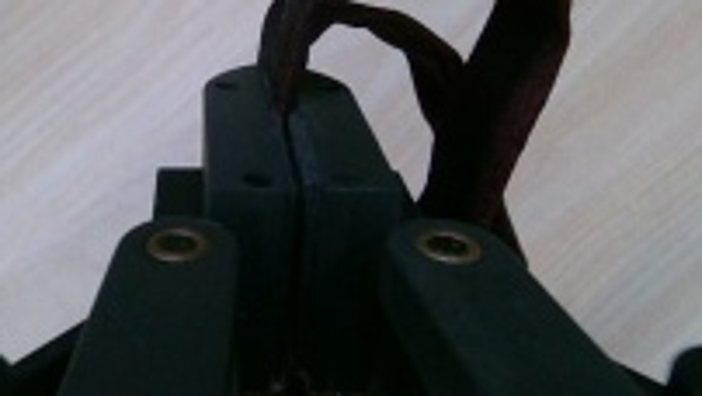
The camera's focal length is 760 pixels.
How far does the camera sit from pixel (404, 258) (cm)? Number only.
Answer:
7.8
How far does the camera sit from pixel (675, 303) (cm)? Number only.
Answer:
21.8
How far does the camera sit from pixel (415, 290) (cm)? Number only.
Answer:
7.3
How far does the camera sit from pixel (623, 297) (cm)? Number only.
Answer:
21.9
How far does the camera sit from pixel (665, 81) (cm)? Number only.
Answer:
23.2
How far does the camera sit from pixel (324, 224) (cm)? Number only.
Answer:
8.6
